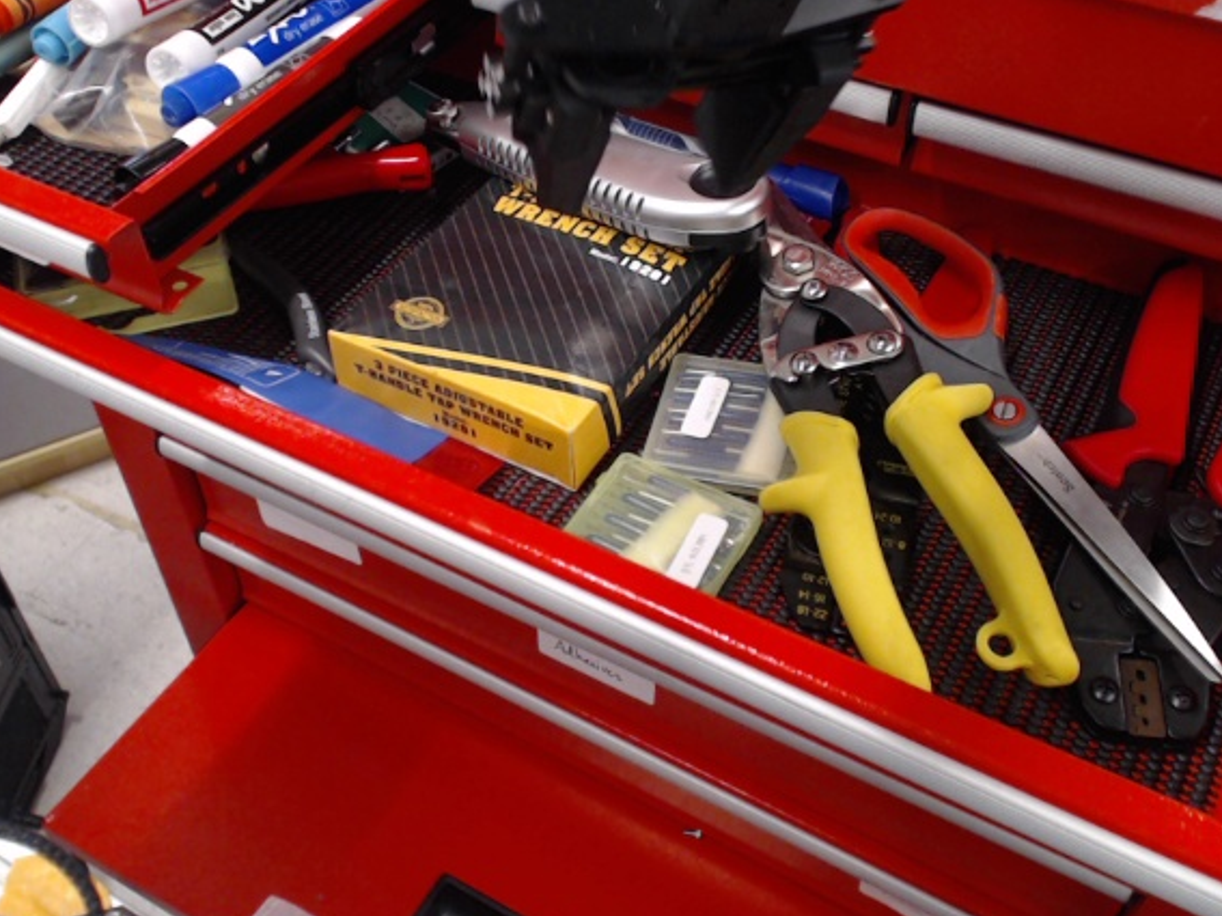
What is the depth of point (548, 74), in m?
0.285
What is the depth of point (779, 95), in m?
0.326
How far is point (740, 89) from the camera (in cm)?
34.3
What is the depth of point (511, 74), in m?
0.283
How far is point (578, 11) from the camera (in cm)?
27.7
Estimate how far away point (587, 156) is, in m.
0.304
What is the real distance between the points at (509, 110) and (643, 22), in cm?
3.6
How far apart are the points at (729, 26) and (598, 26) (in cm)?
2.8
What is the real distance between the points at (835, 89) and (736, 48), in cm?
4.3
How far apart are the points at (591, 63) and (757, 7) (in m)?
0.038
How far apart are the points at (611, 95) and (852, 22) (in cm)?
6.1
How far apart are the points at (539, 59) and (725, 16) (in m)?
0.042
